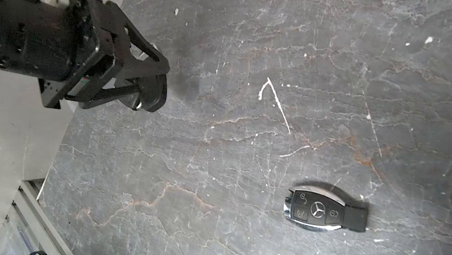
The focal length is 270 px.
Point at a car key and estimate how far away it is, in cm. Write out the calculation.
Location: (316, 209)
Edge pixels: (284, 203), (367, 217)
Size in the image = sqrt((367 - 284)^2 + (217 - 203)^2) = 84 px
Physical size ≈ 7.2 cm
Distance from the camera = focal length * physical size / size in the image = 270 * 7.2 / 84 = 23.1 cm
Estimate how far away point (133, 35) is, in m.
0.267
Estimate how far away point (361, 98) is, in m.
0.250
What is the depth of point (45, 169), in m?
0.539
